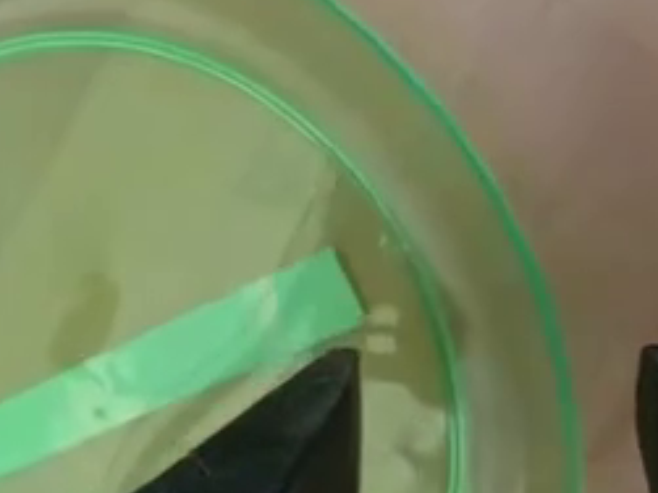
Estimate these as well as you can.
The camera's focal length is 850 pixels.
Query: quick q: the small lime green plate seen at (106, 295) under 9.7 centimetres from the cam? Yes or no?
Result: no
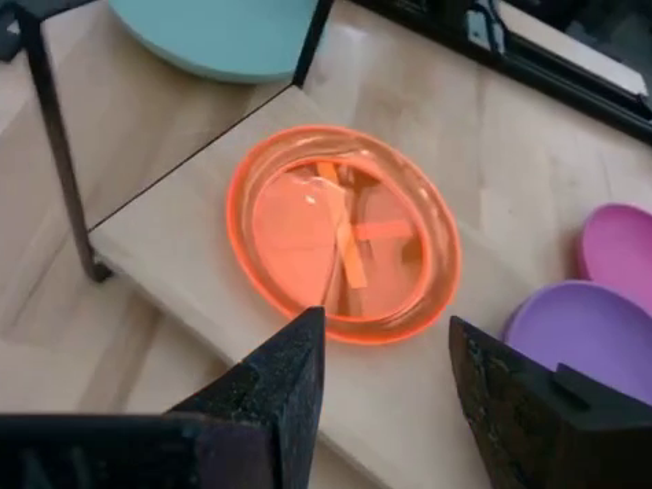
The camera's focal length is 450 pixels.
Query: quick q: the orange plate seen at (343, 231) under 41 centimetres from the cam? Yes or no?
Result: yes
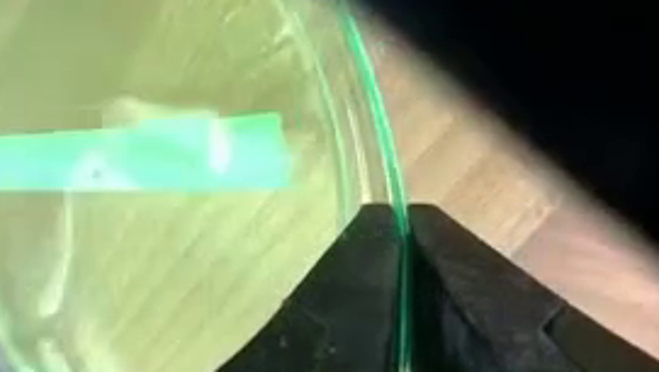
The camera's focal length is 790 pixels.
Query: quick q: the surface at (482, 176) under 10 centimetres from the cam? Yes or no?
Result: no
